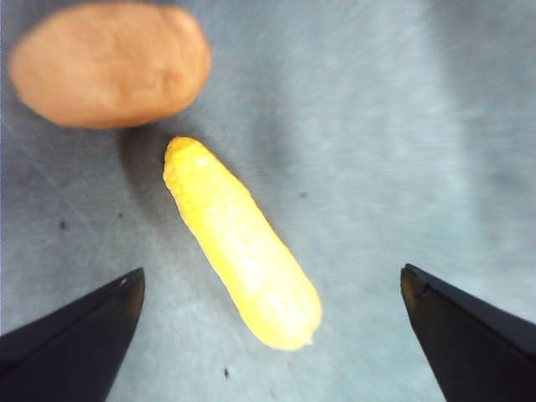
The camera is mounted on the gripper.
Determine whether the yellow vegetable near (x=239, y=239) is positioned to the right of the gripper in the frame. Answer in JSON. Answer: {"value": false}
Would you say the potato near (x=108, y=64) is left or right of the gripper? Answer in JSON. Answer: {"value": "left"}
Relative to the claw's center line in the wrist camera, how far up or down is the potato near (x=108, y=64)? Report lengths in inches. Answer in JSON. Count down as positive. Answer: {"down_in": -2.7}
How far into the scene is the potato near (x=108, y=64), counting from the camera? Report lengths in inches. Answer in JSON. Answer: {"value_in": 6.8}
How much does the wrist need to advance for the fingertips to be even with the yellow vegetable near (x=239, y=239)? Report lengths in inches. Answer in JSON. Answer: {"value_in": 2.7}
